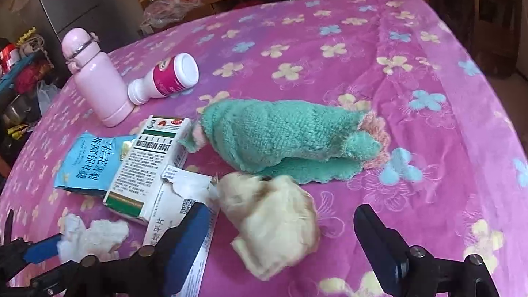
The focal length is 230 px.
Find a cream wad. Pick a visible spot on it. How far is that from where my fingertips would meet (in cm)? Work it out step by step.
Where the fingertips would meet: pixel (280, 205), depth ~ 12.9 cm
Cream wad: pixel (275, 226), depth ~ 10.5 cm
Forward = object depth - fingertip depth = 10.5 - 12.9 = -2.4 cm
Right of the fingertips ~ -0.3 cm
Down from the fingertips ~ 0.4 cm
Distance = sqrt(forward**2 + right**2 + down**2) = sqrt((-2.4)**2 + (-0.3)**2 + 0.4**2) = 2.5 cm
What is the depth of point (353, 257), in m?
0.119
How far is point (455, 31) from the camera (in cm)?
91.1
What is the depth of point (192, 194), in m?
0.151
